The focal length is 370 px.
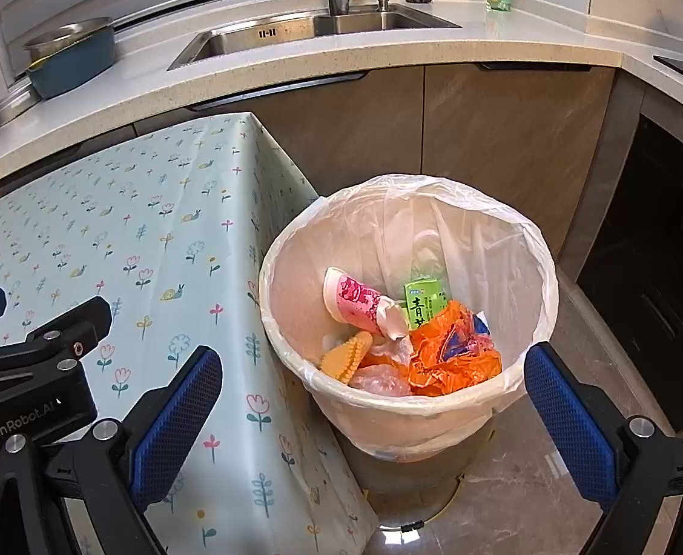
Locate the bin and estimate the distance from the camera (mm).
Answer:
(493,214), 337 mm

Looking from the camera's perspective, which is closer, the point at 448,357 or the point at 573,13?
the point at 448,357

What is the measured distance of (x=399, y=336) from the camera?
0.40 m

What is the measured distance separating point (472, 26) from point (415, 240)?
53.3 centimetres

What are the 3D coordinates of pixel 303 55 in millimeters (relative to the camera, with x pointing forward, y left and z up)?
(494, 64, 331)

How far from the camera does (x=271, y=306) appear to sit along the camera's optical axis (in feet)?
0.97

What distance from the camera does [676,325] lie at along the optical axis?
0.63 m

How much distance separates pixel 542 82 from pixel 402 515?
39.12 inches

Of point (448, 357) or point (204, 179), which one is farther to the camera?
point (204, 179)

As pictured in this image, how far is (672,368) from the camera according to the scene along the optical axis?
0.65m

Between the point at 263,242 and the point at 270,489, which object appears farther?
the point at 263,242

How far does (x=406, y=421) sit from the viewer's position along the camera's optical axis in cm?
25.0

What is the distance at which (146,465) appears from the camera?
0.07 meters

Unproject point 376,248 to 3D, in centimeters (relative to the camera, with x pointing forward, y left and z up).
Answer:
(42.3, -4.0, 3.2)

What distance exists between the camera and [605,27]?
61.0 cm

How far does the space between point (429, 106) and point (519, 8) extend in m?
0.64

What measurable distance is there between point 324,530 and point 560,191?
0.95 meters

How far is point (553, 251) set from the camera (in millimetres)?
1031
